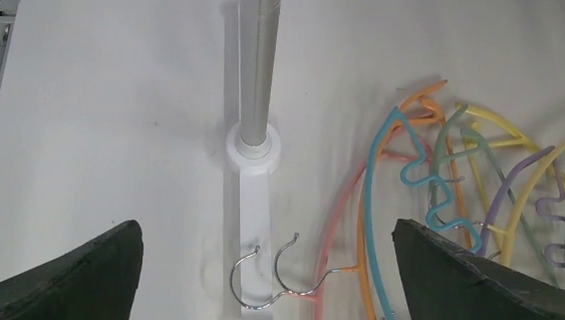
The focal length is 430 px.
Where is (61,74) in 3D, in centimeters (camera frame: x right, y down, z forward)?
(-25.2, -9.7, 48.7)

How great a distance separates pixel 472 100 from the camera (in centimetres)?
49.6

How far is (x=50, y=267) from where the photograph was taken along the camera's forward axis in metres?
0.099

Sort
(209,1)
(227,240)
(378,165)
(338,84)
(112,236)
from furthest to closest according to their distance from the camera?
(209,1), (338,84), (378,165), (227,240), (112,236)

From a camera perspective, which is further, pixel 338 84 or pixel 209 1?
pixel 209 1

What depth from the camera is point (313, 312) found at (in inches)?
15.78

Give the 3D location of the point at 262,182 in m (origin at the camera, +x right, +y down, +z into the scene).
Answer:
(-0.020, 0.022, 0.430)

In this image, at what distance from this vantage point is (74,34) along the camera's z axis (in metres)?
0.507

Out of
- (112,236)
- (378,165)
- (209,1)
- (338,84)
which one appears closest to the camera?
(112,236)

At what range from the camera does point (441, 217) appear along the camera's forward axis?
0.441m

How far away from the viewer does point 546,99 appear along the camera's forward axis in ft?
1.642

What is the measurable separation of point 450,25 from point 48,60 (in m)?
0.477

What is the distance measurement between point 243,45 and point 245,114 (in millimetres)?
91

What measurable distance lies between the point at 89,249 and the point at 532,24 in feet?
1.933

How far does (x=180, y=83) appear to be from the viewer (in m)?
0.488

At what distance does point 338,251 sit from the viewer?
424mm

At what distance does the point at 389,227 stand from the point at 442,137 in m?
0.113

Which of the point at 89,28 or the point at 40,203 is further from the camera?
the point at 89,28

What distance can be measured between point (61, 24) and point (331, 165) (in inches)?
14.21

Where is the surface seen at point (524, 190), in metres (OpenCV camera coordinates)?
(0.241, 0.030, 0.432)

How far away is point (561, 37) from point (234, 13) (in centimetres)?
39.9

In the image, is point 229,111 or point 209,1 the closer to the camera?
point 229,111

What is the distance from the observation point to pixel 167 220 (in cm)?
42.8
